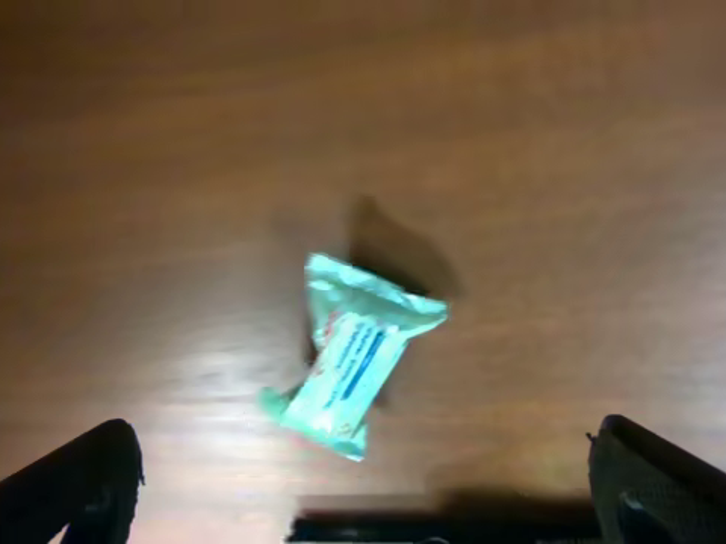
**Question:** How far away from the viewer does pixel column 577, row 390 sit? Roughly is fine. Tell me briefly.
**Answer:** Around 31 centimetres.

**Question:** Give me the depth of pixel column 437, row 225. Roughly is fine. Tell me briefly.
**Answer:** The camera is 29 centimetres from pixel column 437, row 225.

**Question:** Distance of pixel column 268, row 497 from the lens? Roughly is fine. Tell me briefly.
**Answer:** Around 38 centimetres.

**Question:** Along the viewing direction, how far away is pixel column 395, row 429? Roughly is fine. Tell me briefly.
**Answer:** Estimated at 34 centimetres.

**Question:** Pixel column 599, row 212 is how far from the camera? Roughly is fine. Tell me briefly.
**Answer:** Around 27 centimetres.

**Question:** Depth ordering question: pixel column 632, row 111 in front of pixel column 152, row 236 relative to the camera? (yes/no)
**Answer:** yes

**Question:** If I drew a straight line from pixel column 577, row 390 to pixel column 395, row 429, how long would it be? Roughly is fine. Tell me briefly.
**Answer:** My estimate is 12 centimetres.

